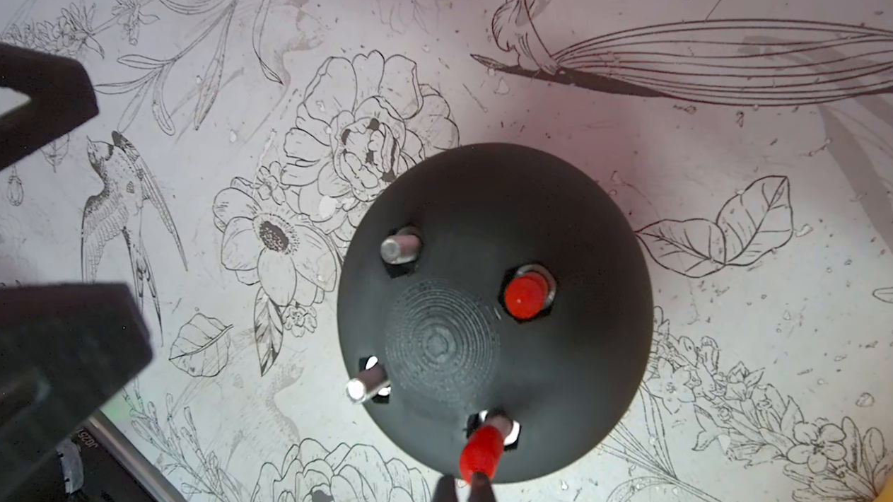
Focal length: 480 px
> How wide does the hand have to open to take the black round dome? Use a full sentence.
The real width of the black round dome is roughly 102 mm.
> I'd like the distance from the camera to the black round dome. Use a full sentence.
Looking through the camera, the black round dome is about 142 mm away.
